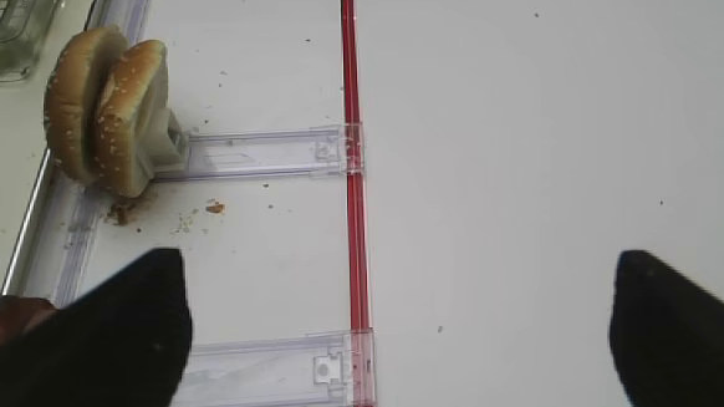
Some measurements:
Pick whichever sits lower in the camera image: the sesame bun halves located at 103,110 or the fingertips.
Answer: The fingertips
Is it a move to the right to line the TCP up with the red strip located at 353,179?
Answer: No
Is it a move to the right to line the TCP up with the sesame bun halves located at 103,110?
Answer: No
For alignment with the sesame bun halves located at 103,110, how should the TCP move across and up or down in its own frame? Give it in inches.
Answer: Left: 6.1 in, then down: 1.4 in
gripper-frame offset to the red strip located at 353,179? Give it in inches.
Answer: Left: 1.2 in, then down: 4.0 in, then forward: 10.1 in
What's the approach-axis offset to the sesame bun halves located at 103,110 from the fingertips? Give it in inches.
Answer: Approx. 8.0 in
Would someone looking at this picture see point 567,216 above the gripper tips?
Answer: Yes
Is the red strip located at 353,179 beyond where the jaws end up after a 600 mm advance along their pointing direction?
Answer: No
